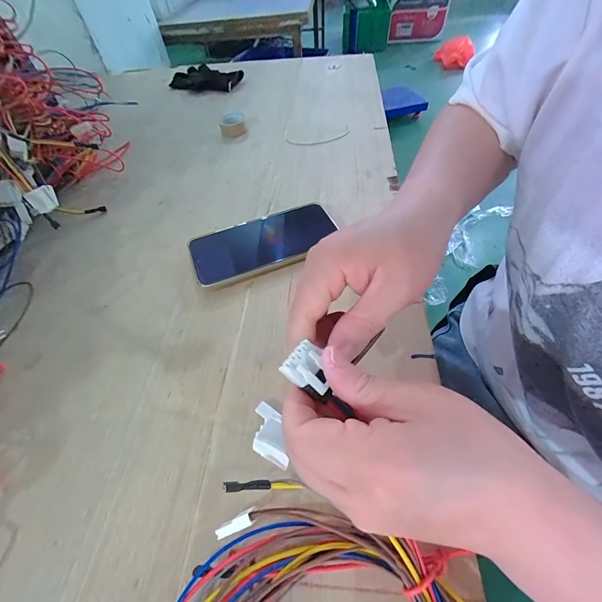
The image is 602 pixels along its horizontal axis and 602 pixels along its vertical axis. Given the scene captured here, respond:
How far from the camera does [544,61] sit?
19.4 cm

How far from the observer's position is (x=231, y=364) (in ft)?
0.879

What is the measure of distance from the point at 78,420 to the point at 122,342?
0.072 m

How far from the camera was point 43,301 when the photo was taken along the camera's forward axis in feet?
1.085

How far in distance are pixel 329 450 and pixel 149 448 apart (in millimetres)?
171

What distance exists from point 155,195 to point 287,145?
211mm

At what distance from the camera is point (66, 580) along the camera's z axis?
0.624ft

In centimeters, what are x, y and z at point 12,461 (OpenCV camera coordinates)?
(-21.8, 12.1, 23.5)

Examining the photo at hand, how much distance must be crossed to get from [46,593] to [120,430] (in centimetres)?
9.4

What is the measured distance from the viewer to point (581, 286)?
179 mm

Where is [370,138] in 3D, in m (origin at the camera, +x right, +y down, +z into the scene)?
(0.109, -0.255, 0.488)

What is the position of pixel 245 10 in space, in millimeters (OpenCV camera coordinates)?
(-251, -1322, 1416)

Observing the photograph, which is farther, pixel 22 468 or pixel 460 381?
pixel 460 381

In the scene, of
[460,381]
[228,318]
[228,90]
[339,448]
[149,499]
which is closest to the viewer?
[339,448]

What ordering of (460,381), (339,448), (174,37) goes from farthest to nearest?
(174,37)
(460,381)
(339,448)

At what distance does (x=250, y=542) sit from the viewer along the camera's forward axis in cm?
18.4

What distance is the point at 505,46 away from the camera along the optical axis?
21.7 cm

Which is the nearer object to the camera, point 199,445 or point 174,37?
point 199,445

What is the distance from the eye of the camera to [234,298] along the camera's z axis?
31.2 cm

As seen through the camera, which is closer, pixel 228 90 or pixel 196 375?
pixel 196 375

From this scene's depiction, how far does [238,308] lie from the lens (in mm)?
303

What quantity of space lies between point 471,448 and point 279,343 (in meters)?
0.178

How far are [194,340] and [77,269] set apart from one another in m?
0.188
